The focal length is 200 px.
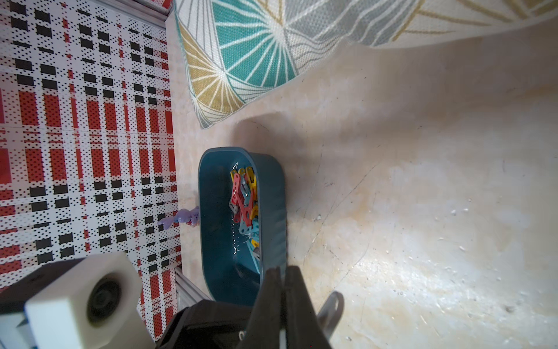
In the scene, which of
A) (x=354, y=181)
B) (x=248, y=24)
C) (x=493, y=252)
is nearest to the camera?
(x=248, y=24)

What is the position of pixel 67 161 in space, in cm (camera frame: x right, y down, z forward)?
(-51.4, -2.4, 47.1)

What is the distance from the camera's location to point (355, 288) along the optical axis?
0.769 ft

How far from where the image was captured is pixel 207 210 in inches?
14.03

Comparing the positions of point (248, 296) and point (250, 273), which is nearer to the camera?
point (248, 296)

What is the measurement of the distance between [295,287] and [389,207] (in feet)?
0.54

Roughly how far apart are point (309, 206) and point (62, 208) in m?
0.59

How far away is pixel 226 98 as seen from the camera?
21.5cm

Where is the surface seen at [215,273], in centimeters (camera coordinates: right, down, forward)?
(-11.9, 17.4, 36.0)

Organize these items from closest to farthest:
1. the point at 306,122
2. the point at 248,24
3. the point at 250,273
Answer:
the point at 248,24
the point at 306,122
the point at 250,273

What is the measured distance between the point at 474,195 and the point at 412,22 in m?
0.14

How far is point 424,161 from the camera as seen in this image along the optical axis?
181 mm

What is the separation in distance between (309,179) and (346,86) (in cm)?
11.5

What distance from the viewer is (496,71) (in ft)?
0.48

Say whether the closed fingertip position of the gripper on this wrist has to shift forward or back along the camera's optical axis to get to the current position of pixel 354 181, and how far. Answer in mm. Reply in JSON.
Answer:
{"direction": "forward", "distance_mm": 131}

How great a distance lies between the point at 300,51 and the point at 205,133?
0.37 metres

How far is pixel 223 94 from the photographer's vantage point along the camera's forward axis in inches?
8.20

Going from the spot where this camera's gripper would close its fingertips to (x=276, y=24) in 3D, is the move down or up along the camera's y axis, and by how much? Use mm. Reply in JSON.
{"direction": "up", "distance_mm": 136}

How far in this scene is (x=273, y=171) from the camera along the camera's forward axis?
26.8cm

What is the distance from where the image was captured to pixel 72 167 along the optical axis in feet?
1.56

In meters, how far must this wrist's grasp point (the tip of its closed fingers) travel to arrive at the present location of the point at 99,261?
0.10

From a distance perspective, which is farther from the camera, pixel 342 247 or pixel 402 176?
pixel 342 247

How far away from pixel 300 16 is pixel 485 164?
0.17m

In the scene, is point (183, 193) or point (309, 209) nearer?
point (309, 209)

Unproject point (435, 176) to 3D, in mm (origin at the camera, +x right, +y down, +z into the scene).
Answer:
(140, 3, 176)

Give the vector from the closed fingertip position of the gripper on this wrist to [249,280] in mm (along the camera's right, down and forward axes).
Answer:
(-61, 134, 264)

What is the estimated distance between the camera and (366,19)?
10.6 cm
